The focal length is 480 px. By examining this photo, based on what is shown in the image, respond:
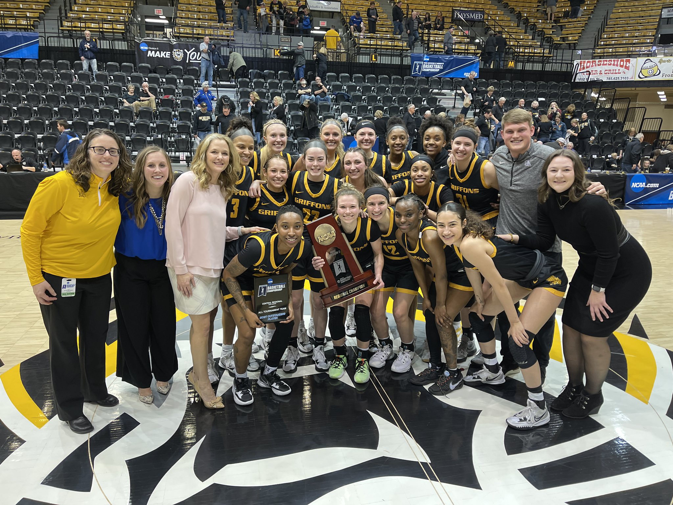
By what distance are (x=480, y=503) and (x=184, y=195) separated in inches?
87.1

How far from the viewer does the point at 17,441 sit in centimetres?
268

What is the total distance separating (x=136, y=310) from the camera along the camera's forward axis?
291 centimetres

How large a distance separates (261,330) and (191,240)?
4.98ft

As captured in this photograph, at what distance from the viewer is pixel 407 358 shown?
355 centimetres

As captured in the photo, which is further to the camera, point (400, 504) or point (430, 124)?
point (430, 124)

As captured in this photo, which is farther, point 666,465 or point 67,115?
point 67,115

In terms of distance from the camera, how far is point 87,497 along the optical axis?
2.28 metres

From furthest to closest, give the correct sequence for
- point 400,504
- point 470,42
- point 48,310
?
point 470,42
point 48,310
point 400,504

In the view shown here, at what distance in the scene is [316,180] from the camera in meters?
3.46

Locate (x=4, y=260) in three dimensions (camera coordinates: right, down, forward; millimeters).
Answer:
(-4210, 98, 6059)

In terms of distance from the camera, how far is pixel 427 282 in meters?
3.43

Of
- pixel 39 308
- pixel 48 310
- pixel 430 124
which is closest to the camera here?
pixel 48 310

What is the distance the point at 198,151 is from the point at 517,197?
2.01 m

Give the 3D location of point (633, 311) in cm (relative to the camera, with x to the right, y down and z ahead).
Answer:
(295, 58, 475)

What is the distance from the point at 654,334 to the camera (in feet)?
13.7

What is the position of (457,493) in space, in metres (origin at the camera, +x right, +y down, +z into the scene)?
(0.59, 1.18, 2.35)

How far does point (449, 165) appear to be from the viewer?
140 inches

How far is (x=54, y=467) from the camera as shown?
2.48 metres

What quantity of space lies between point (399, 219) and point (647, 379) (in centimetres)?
213

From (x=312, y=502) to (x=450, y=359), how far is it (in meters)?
1.44

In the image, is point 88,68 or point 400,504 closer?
point 400,504

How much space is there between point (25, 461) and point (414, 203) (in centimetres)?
267
